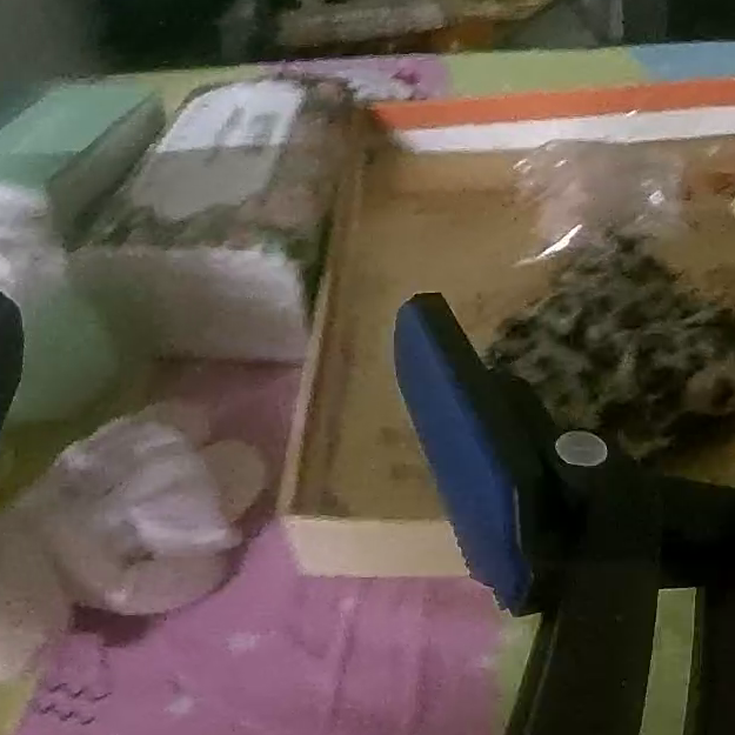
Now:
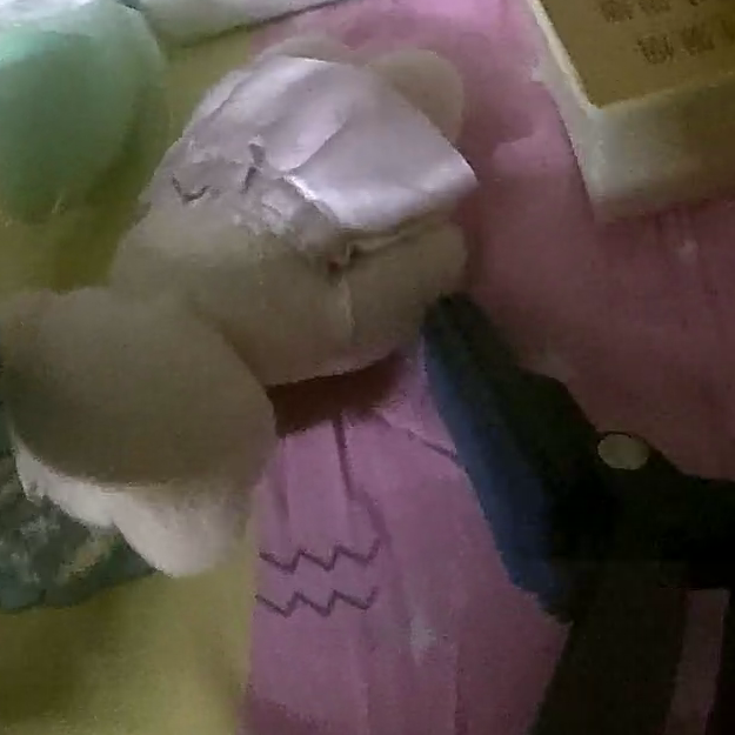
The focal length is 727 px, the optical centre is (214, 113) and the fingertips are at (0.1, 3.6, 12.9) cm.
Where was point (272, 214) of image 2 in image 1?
[107, 518]
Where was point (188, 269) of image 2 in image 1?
[49, 528]
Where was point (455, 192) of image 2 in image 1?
[214, 546]
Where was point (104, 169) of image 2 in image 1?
[50, 421]
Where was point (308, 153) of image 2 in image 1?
[143, 493]
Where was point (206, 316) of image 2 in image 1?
[50, 556]
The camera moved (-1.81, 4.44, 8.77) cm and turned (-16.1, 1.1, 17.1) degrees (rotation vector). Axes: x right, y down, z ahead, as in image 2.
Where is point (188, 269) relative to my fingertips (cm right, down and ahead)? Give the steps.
In image 1: (49, 528)
Lens distortion: too large to triangulate
Estimated depth ≈ 11.2 cm
Right of the camera = (x - centre x) × depth / focal length = (188 - 214) × 11.2 / 727 = -0.4 cm
Down from the camera = (y - centre y) × depth / focal length = (269 - 113) × 11.2 / 727 = 2.4 cm
From the fingertips = (right, down, depth) - fingertips = (-0.4, 2.4, 11.2) - (0.1, 3.6, 12.9) = (-0.5, -1.2, -1.7) cm
Between the fingers? maybe
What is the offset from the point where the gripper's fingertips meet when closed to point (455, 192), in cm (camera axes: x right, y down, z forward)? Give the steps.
In image 1: (214, 546)
Lens distortion: significant, but it mostly cancels in the depth
With the camera's turn undone = (214, 546) rotated by (16.1, -1.1, -17.1) degrees = (286, 291)
Disparity in x = 286 - 455 = -169 px
Pixels from centre = 286 - 214 = 72 px
Depth = (focal length × move right - pixels from centre × move ahead) / disparity = (727 × (-1.81) - 72 × 8.77) / (-169) = (-1315.87 - 631.44) / (-169) = -1947.31 / (-169) = 11.5 cm
Right of the camera ≈ 4.0 cm
Down from the camera ≈ 1.3 cm
From the fingertips = (right, down, depth) - fingertips = (4.0, 1.3, 11.5) - (0.1, 3.6, 12.9) = (3.9, -2.3, -1.4) cm
Between the fingers? no
